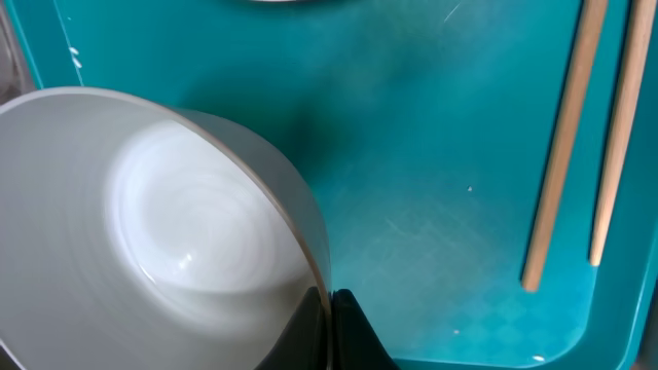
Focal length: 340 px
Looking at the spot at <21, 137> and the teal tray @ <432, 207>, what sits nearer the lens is the spot at <21, 137>.
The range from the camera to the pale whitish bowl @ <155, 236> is 0.146m.
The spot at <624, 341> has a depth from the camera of 0.161m.
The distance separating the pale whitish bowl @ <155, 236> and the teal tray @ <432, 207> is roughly 0.132m.
